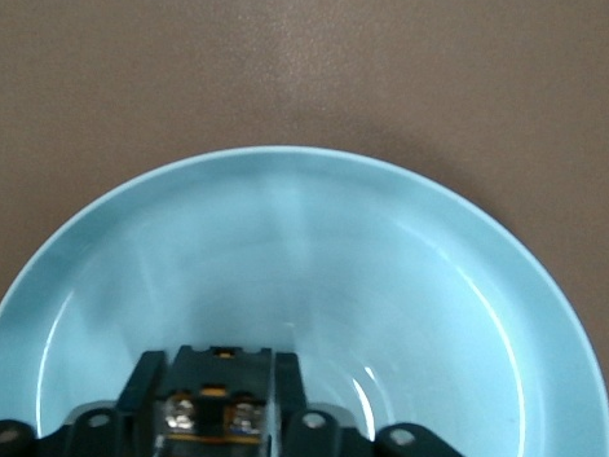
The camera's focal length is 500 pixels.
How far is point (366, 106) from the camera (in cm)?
14.9
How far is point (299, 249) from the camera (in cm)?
15.1
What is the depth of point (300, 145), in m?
0.152
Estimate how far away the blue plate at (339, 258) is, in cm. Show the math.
Physical span ~ 15.9 cm
Edges: (22, 270), (592, 354)
Span in pixels = sqrt((592 - 22)**2 + (354 - 270)**2) = 576 px
Depth = focal length * physical span / span in pixels = 500 * 15.9 / 576 = 13.8 cm
